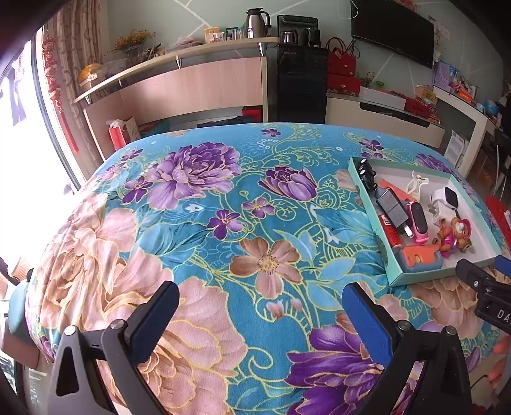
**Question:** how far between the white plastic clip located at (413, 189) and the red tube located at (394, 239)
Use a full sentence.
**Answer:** The red tube located at (394, 239) lies at a distance from the white plastic clip located at (413, 189) of about 13.2cm.

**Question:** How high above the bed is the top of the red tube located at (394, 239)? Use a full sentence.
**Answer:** Measured up from the bed, the highest point of the red tube located at (394, 239) is at 2.2cm.

